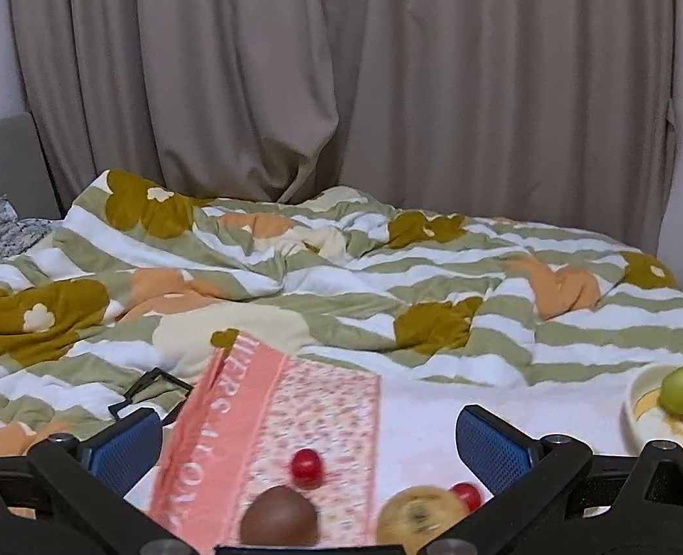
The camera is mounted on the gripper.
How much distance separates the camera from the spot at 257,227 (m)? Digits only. 1.204
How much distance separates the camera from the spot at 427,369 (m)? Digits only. 0.793
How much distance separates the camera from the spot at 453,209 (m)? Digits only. 1.594
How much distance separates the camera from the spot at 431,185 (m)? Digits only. 1.562
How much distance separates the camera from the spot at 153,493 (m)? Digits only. 0.336
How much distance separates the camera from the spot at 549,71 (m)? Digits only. 1.313
